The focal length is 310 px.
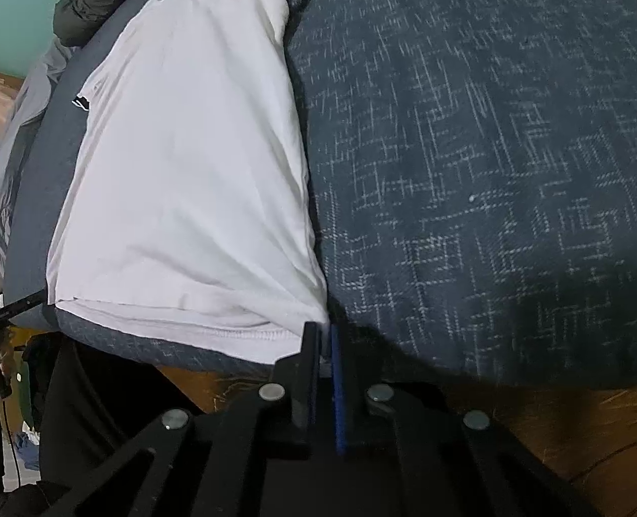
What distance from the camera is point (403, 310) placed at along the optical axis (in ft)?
0.404

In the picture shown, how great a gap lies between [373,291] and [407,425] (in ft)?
0.236

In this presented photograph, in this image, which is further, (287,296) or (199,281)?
(199,281)

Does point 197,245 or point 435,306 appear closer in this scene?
point 435,306

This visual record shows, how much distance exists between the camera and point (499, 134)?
11.2 centimetres

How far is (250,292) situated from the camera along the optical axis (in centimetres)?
15.4

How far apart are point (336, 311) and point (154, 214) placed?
6.60 inches

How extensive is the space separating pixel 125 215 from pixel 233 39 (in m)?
0.194

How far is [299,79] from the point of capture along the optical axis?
0.190m

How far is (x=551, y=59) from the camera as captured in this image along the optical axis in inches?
4.03

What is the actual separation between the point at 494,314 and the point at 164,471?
0.378 ft

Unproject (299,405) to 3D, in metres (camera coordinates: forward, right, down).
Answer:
(0.078, -0.005, 0.040)

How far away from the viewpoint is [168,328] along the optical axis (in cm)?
19.3

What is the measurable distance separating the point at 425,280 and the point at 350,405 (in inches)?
2.48

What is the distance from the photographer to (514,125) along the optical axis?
109 mm

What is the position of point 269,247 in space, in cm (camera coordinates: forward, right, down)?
(15.4, -2.4, -0.6)

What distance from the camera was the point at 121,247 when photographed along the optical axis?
23.7 centimetres

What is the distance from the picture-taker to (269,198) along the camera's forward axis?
16.2 cm

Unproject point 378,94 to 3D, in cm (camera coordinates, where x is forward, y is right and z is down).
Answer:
(15.1, 3.2, -8.9)

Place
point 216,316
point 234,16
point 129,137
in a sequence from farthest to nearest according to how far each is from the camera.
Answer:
point 129,137 > point 234,16 > point 216,316

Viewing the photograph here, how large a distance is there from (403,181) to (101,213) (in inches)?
12.45

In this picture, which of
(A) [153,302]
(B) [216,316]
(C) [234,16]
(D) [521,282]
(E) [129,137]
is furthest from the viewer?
(E) [129,137]
